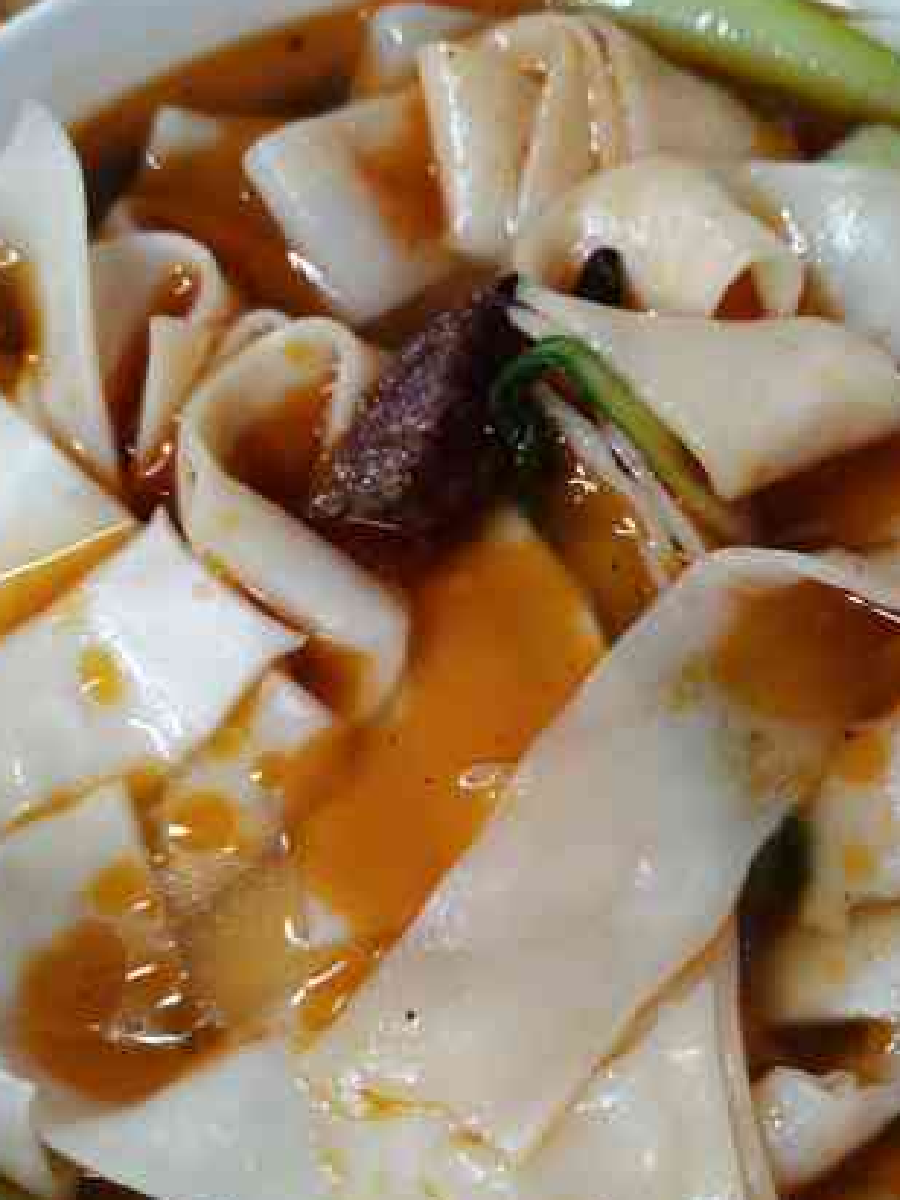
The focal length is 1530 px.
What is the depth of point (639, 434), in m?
0.181
